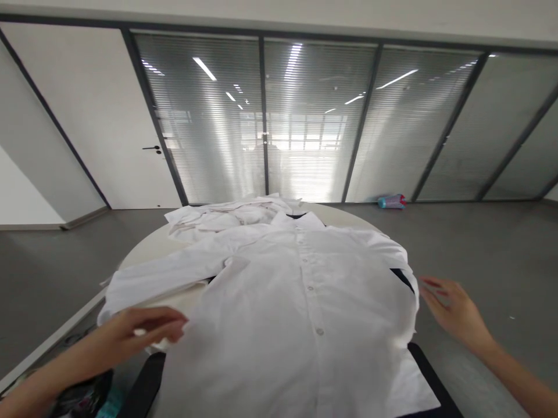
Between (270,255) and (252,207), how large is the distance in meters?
0.31

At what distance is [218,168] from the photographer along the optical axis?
10.252 ft

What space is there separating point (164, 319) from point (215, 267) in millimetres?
181

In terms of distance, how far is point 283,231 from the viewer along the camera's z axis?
2.008 ft

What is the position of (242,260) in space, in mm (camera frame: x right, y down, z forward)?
(-94, 178, 482)

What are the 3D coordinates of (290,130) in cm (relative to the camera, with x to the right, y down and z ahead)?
(32.5, -285.3, 503.8)

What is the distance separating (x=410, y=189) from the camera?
2393 millimetres

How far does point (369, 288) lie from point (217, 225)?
514mm

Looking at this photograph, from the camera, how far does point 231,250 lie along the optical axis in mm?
519

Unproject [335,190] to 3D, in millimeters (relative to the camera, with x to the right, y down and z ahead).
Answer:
(804, -349, 2566)

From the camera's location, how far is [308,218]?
0.67m

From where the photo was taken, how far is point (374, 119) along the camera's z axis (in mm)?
2146

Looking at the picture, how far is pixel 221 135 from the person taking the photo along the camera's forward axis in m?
3.53

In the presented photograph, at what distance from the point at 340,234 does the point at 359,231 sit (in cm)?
6.7

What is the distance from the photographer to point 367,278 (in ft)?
1.34

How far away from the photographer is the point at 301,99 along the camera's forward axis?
4224 mm
